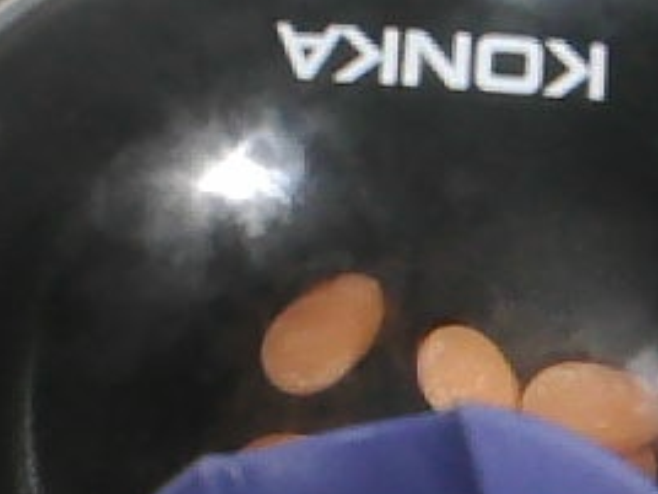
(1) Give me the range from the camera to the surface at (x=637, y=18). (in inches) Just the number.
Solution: 5.5
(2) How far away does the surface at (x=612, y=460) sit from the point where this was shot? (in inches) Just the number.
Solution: 3.2
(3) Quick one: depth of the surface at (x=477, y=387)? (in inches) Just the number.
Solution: 6.4
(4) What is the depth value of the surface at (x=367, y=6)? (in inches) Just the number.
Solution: 5.7
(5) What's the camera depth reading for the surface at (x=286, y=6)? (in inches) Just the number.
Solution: 5.8
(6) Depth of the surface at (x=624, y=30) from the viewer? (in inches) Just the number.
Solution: 5.5
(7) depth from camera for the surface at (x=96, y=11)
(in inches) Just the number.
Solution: 5.9
